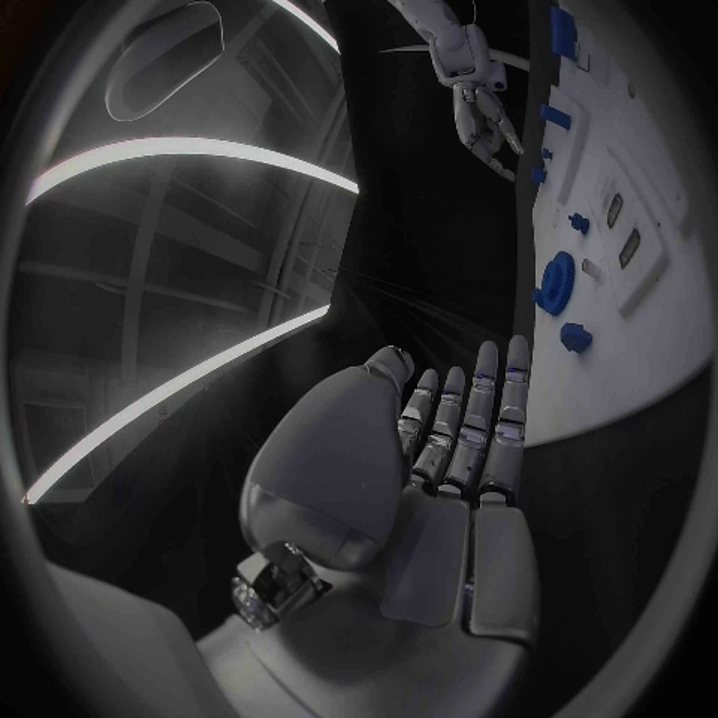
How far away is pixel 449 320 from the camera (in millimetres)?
1156

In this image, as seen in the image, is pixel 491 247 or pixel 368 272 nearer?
pixel 491 247

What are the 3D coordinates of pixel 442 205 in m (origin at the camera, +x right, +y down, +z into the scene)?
(0.533, -0.827, 1.170)

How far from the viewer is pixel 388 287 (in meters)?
1.366

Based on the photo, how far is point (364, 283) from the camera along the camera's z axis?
4.757 ft

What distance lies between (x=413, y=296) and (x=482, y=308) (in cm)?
44.2

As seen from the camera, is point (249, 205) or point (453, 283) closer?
point (453, 283)

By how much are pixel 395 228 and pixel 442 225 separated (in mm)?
338

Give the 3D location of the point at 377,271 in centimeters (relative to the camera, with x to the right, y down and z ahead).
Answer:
(11.3, -51.9, 145.1)

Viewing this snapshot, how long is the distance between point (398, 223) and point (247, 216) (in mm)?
1553

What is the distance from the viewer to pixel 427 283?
1.288 m

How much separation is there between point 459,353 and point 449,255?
1.780ft

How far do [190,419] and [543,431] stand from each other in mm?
1034

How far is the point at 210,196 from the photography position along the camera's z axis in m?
1.320

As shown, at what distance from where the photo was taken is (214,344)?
5.997 ft

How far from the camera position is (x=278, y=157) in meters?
1.096

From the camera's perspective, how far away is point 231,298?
1849mm

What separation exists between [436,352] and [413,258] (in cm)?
58.2

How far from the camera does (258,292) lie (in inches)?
84.24

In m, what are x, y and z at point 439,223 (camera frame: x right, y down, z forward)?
(0.513, -0.730, 1.206)
